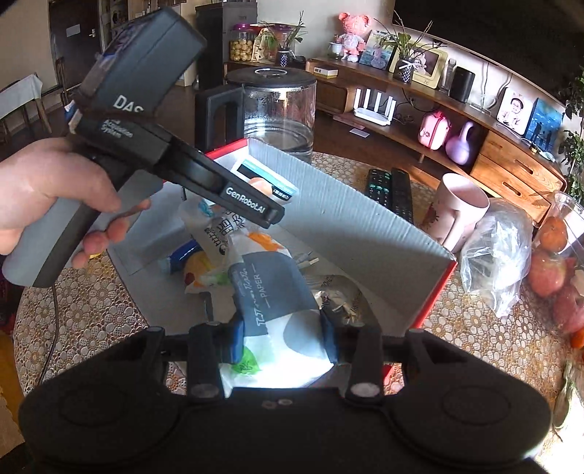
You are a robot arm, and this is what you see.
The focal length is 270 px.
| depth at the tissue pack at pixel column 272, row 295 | 13.2 centimetres |
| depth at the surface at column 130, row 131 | 10.5 centimetres |
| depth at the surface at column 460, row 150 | 118.4 centimetres |
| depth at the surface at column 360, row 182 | 46.1 centimetres |
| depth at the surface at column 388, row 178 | 45.0 centimetres |
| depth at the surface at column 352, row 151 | 153.5 centimetres |
